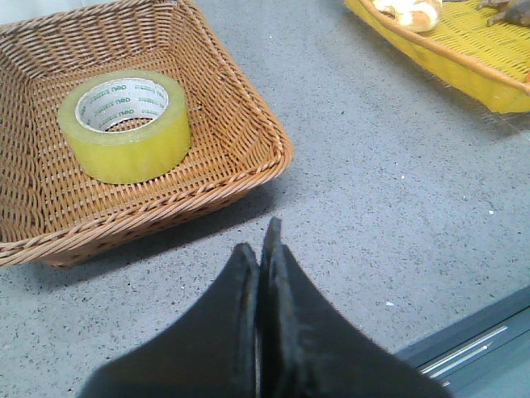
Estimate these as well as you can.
<question>Which way, left or right, should the yellow basket located at x=468, y=70 be pushed, as seen from the camera, to bring it to the middle of the picture?</question>
<answer>left</answer>
<question>Starting from the centre of the picture, which direction leads toward the tape, right or left?</question>
<answer>left</answer>
<question>Which half of the photo would you search to find the tape, left or right?</question>
<answer>left</answer>
<question>Scanning this image left to right, as in English, would you reach the yellow basket located at x=468, y=70 before or after the centre?</question>
<answer>after</answer>
